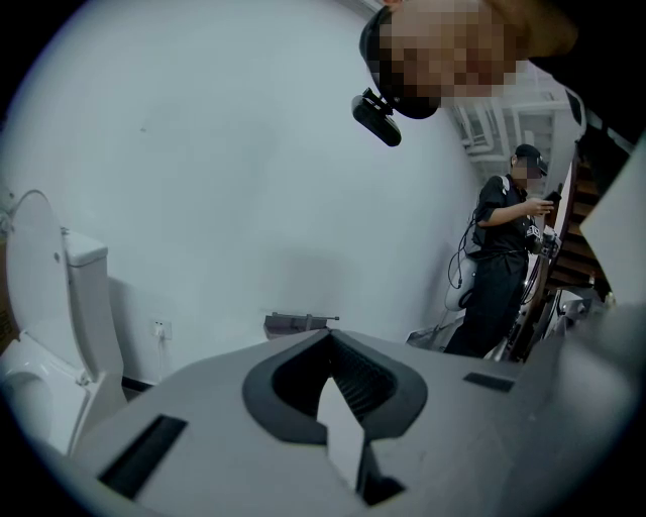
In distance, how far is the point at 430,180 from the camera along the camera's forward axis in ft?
2.983

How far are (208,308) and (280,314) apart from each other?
0.871 feet

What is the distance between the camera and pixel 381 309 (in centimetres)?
87.6

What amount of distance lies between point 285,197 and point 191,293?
17.92 inches

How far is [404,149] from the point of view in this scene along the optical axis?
0.728 metres

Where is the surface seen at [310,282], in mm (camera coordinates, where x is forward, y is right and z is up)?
(608, -60, -101)

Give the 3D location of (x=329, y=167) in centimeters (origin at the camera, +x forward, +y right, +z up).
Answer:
(54.7, 1.7, 35.5)

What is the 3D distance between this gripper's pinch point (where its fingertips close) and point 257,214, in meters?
0.465

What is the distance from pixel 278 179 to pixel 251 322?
0.529m

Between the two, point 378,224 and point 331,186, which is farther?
point 378,224

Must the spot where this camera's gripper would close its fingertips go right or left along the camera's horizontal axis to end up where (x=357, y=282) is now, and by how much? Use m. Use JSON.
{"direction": "right", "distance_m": 0.152}

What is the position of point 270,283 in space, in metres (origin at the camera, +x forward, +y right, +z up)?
(0.530, -0.200, -0.094)

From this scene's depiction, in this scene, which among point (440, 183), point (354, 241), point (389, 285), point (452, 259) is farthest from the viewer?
point (452, 259)

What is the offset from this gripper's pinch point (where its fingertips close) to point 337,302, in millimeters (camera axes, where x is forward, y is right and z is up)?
(588, 50, -159)

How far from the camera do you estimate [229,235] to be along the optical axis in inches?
17.14

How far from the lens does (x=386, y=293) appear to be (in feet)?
2.845

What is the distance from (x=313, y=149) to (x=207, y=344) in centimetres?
84.0

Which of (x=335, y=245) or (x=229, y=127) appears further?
(x=335, y=245)

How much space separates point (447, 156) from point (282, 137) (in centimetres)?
151.3

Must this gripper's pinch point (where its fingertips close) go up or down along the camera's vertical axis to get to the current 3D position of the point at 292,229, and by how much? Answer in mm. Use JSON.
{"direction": "up", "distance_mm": 152}

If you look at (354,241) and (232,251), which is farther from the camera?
(354,241)

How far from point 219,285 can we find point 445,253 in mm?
1710

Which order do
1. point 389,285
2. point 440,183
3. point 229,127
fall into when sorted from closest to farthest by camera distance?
point 229,127 < point 389,285 < point 440,183

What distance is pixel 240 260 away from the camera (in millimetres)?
467

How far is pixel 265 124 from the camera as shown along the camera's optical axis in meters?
0.400

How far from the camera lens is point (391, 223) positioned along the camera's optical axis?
0.769m

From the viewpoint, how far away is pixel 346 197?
0.610 metres
